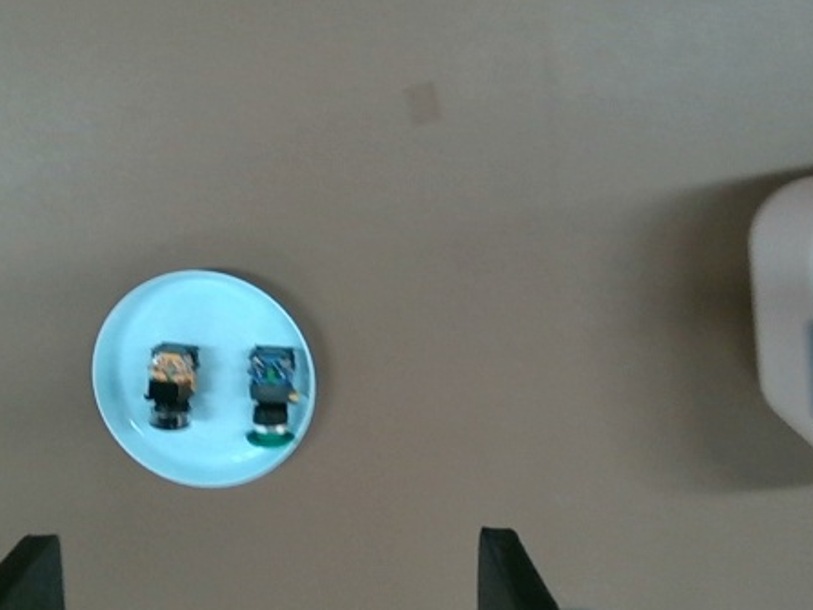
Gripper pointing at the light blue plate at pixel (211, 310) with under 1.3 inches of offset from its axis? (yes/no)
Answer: no
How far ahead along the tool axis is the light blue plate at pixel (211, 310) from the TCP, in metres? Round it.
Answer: To be level with the light blue plate at pixel (211, 310), the gripper must still advance 0.42 metres.
